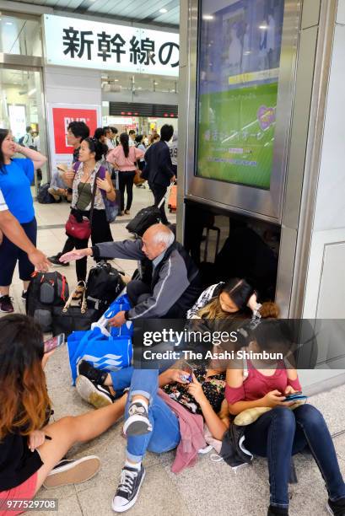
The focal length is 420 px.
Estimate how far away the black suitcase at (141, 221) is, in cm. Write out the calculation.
Opposite edges: (128, 232), (158, 208)
Physical size ≈ 27.8 cm
Size in pixels = √((158 - 128)² + (232 - 208)²) = 38 px
Distance = focal length × physical size / size in pixels = 420 × 27.8 / 38 = 307.3 cm
